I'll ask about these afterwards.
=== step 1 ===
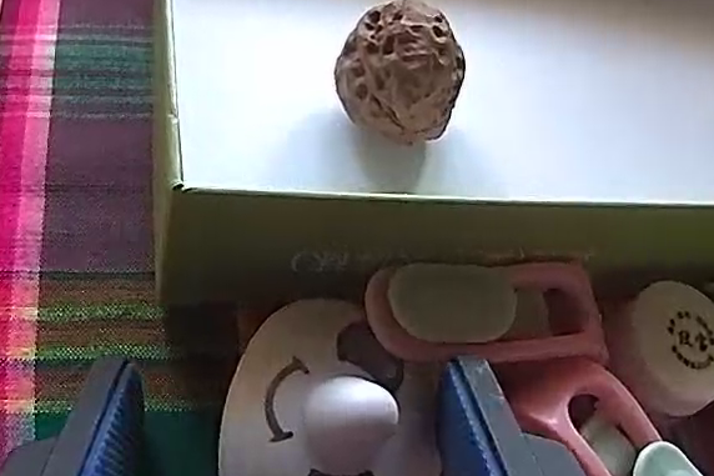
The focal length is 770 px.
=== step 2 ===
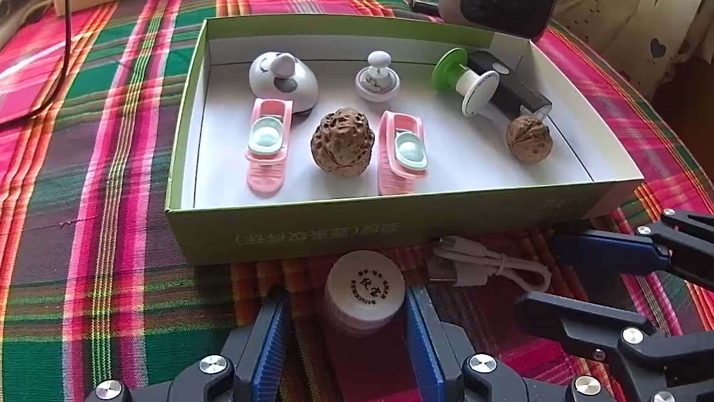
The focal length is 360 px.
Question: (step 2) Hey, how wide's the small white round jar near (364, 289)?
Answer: roughly 26 millimetres

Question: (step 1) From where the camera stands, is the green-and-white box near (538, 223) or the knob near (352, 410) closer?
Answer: the knob

